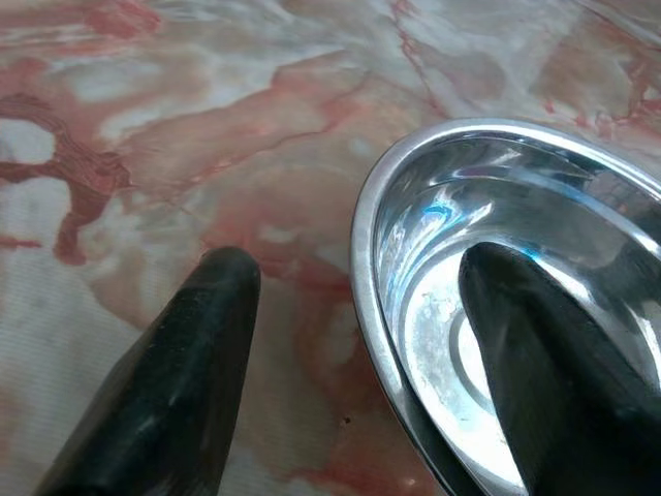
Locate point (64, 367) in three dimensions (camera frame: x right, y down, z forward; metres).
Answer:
(-0.073, 0.032, 0.114)

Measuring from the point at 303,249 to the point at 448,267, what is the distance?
0.056 meters

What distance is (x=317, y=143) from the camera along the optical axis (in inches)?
7.67

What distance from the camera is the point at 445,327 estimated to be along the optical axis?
0.146 m

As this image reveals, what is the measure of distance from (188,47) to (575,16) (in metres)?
0.390

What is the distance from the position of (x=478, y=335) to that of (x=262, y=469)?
66 millimetres

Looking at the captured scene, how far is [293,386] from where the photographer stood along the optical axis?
4.93 inches

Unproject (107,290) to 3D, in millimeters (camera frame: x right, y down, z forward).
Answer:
(-70, 13, 130)

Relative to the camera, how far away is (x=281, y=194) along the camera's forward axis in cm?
17.0

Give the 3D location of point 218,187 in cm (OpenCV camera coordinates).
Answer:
(-4.5, -2.4, 16.4)

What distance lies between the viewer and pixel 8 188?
0.143 metres

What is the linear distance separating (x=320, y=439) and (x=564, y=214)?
0.409ft

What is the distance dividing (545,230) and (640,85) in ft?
0.895

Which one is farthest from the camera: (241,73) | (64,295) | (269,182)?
(241,73)

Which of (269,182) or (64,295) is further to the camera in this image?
(269,182)

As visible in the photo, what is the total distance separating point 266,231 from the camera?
15.7 cm

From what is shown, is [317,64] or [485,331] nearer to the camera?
[485,331]

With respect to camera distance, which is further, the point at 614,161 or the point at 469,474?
the point at 614,161

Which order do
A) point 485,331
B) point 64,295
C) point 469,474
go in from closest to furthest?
point 469,474 < point 485,331 < point 64,295

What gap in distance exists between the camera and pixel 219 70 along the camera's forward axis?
210 millimetres

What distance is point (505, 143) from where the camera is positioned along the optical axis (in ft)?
0.472

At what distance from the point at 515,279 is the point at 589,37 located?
1.345ft

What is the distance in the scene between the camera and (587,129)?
270 mm
